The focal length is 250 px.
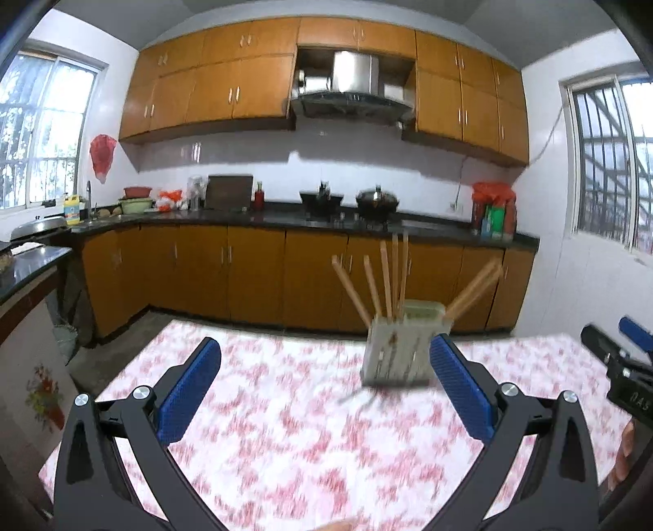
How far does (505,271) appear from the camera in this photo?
1545 mm

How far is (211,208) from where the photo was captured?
1933mm

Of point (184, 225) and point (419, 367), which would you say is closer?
point (419, 367)

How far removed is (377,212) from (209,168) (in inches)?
58.34

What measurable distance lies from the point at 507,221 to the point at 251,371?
88.78 inches

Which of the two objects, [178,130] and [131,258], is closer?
[131,258]

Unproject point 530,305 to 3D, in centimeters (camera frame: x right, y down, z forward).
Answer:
(166.6, 32.9, 153.0)

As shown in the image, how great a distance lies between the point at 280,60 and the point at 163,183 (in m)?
1.528

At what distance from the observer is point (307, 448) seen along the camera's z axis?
27.1 centimetres

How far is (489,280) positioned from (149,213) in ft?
7.316

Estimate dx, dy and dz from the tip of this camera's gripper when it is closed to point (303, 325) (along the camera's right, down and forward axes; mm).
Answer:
(-150, 372, 1544)

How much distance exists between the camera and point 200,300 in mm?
1634

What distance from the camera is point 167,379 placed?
2.89 inches

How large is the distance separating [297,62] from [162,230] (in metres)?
1.602

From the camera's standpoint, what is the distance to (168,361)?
391mm

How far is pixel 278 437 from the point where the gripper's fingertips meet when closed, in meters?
0.262

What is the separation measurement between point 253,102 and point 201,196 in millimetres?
912

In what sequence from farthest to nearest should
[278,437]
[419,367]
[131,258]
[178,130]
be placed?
[178,130] > [131,258] > [419,367] > [278,437]

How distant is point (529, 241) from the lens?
5.185 ft

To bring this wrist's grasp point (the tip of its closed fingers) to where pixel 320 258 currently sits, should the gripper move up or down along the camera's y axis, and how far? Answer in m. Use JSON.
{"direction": "up", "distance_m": 0.078}

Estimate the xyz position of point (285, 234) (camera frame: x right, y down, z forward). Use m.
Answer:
(-0.240, -0.188, 1.503)

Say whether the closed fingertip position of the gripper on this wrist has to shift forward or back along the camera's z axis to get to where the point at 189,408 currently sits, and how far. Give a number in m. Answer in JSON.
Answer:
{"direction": "back", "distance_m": 0.056}

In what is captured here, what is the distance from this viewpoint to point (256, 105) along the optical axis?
1465 millimetres

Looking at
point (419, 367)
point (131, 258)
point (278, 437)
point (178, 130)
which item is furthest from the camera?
point (178, 130)

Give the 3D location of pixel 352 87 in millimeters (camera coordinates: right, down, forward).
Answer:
(191, -1282, 1486)

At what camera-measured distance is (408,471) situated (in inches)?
9.06

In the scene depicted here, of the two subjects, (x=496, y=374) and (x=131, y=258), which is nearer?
(x=496, y=374)
